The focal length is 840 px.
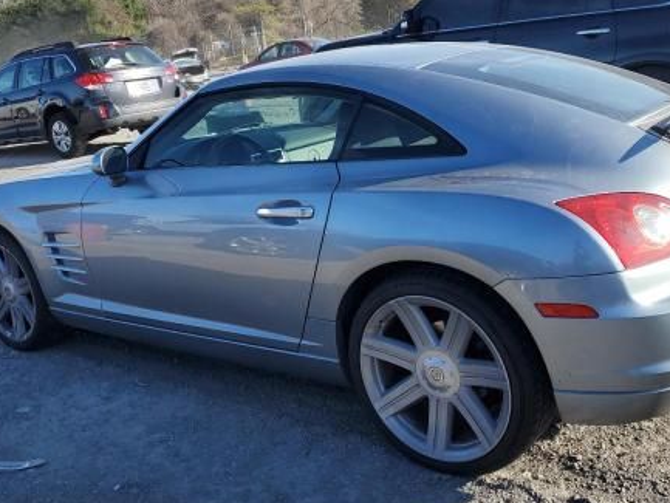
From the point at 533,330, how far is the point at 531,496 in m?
0.63

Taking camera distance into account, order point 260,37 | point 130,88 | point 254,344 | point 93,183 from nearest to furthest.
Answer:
point 254,344
point 93,183
point 130,88
point 260,37

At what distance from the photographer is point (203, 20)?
50330 millimetres

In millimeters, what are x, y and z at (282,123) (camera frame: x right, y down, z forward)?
(-235, -575, 3785)

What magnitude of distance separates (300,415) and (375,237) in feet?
3.52

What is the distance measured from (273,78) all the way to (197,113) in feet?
1.54

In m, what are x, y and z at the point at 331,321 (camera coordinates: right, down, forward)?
(-0.01, 0.27, 3.33)

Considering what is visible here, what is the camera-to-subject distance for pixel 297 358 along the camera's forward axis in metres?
3.51

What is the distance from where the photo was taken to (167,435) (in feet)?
12.2

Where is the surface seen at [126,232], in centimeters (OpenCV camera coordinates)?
(-99, -9, 406)

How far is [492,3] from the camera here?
839 cm

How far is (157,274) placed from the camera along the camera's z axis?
396 cm

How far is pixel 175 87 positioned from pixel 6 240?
30.4ft

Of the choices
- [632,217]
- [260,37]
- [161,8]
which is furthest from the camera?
[161,8]

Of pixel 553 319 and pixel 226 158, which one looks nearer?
pixel 553 319

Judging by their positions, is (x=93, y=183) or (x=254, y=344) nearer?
(x=254, y=344)

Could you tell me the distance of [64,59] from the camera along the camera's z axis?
13.3 m

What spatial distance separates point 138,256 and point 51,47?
10.9m

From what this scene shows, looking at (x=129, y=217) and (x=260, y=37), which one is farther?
(x=260, y=37)

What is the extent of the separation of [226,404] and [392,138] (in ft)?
4.97

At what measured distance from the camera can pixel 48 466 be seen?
355 centimetres

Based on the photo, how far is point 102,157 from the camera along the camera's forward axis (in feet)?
13.7

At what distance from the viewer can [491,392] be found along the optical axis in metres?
3.04
